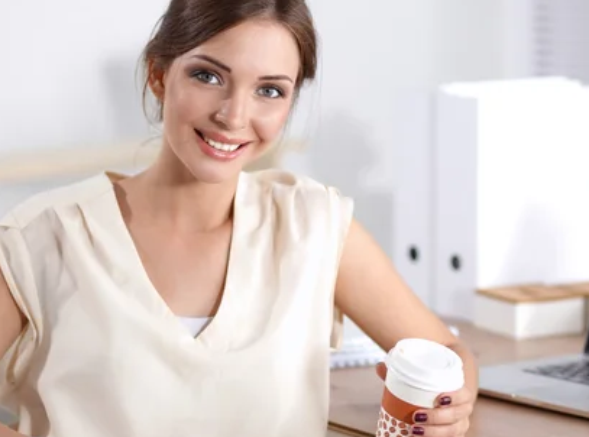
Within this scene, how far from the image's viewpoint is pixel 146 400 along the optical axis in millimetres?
1634

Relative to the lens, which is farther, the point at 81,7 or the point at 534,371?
the point at 81,7

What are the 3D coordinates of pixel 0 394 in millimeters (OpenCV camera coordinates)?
(-341, 204, 1673)

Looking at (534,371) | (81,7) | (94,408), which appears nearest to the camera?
(94,408)

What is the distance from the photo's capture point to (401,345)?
159cm

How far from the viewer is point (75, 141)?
9.90ft

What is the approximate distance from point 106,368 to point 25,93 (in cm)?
140

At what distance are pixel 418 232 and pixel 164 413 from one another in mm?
956

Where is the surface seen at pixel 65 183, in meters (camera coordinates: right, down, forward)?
(-0.48, -0.07, 3.02)

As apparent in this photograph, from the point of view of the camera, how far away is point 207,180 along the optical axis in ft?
5.51

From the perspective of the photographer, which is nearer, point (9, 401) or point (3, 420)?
point (9, 401)

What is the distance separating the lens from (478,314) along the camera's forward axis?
2378mm

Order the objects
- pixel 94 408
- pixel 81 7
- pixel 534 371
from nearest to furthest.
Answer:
pixel 94 408 < pixel 534 371 < pixel 81 7

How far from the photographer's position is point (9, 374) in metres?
1.66

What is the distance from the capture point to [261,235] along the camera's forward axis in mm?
1760

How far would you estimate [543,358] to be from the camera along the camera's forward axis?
213 centimetres

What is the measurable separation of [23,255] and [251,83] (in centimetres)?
32

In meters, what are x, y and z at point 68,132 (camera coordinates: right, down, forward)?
(-0.47, -0.18, 3.00)

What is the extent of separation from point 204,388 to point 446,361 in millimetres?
280

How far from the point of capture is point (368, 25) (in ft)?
11.3

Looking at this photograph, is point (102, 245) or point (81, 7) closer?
point (102, 245)

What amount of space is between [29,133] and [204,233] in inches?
50.8

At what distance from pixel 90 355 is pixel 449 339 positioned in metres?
0.52
